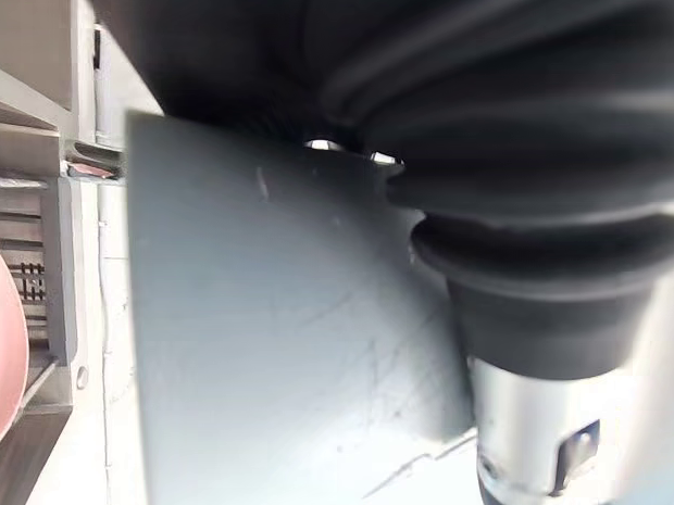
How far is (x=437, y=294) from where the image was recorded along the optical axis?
8.2cm

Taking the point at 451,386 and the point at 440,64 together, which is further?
the point at 451,386

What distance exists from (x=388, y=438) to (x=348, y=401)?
14mm

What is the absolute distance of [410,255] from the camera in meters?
0.081

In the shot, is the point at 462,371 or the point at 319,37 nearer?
the point at 319,37

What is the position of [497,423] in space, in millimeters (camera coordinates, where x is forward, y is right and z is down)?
(75, 38, 40)

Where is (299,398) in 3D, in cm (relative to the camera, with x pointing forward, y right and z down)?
(6.8, -0.8, 3.0)

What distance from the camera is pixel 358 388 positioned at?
0.073 meters

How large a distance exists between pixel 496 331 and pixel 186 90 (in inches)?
3.35

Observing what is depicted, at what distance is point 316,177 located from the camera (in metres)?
0.077

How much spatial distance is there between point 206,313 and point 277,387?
0.021 m

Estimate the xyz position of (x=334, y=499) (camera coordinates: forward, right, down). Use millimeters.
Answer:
(65, 0, 50)

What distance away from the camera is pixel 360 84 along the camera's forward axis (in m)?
0.062

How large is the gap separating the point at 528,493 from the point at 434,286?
0.169 ft

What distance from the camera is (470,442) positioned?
8.0 cm

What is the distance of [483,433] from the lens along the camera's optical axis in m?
0.078

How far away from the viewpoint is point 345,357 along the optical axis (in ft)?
0.239

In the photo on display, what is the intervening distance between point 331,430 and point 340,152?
0.063 m

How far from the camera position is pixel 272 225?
7.3 centimetres

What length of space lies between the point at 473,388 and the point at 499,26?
7.6 centimetres
